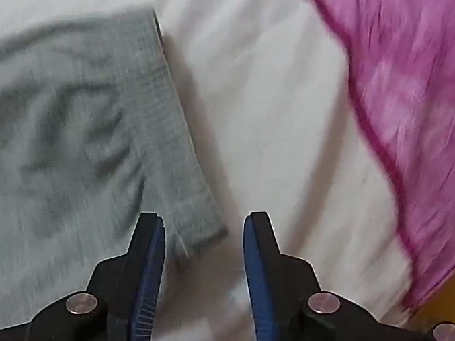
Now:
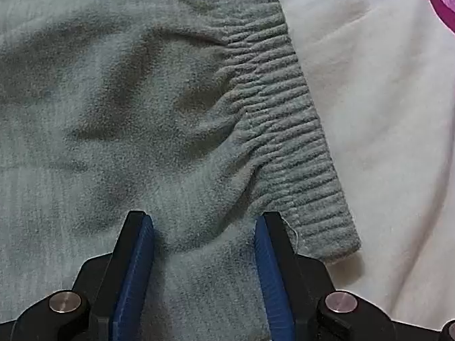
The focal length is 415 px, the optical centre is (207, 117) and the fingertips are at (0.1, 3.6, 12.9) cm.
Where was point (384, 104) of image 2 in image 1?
[271, 116]
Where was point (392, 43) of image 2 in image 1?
[281, 62]
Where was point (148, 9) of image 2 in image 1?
[59, 71]
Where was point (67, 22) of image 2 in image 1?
[9, 88]
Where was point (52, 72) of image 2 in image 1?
[7, 125]
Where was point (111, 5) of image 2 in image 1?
[35, 71]
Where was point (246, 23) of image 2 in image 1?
[132, 70]
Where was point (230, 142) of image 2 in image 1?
[125, 162]
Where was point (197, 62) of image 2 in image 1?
[96, 105]
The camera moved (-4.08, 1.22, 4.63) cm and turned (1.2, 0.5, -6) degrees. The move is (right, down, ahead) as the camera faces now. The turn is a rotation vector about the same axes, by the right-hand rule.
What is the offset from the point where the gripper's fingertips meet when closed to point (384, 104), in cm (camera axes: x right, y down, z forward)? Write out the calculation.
In image 1: (271, 116)
Lens distortion: too large to triangulate
Depth by eye: about 14.7 cm
Right of the camera: about 6.7 cm
Down from the camera: about -0.5 cm
From the fingertips = (right, down, depth) - fingertips = (6.7, -0.5, 14.7) - (0.1, 3.6, 12.9) = (6.6, -4.1, 1.8) cm
Between the fingers? no
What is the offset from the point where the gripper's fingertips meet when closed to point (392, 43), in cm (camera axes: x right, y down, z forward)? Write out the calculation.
In image 1: (281, 62)
Lens distortion: too large to triangulate
Depth by eye: about 16.1 cm
Right of the camera: about 7.9 cm
Down from the camera: about -3.1 cm
From the fingertips = (right, down, depth) - fingertips = (7.9, -3.1, 16.1) - (0.1, 3.6, 12.9) = (7.8, -6.7, 3.2) cm
Between the fingers? no
